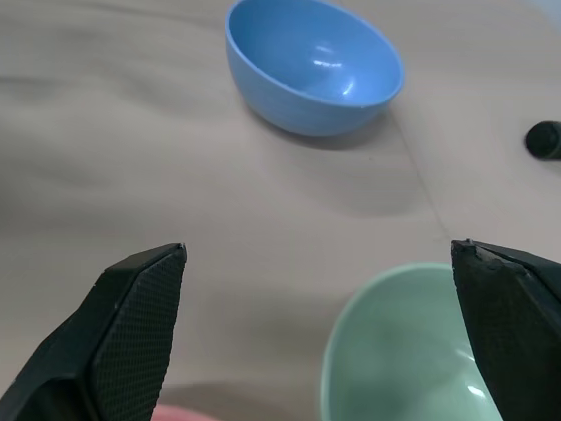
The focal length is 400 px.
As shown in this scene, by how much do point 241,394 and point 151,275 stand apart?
0.123m

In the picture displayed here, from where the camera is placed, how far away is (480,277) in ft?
0.276

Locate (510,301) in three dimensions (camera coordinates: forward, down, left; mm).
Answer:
(72, 17, -43)

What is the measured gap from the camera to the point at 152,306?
0.256ft

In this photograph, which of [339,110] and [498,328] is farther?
[339,110]

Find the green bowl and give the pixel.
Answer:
[419,362]

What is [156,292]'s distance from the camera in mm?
81

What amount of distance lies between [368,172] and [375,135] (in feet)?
0.148

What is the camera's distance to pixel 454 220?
11.75 inches

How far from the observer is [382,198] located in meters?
0.290

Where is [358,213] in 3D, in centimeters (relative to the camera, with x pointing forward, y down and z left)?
(27.5, 0.2, -5.4)

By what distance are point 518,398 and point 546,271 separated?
24 millimetres

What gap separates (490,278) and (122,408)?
2.89 inches

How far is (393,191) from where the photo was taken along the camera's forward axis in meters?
0.298

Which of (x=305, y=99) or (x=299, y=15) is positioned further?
(x=299, y=15)

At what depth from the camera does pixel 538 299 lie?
0.066 metres

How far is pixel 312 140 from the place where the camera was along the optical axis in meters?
0.302

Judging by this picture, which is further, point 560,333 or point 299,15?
point 299,15
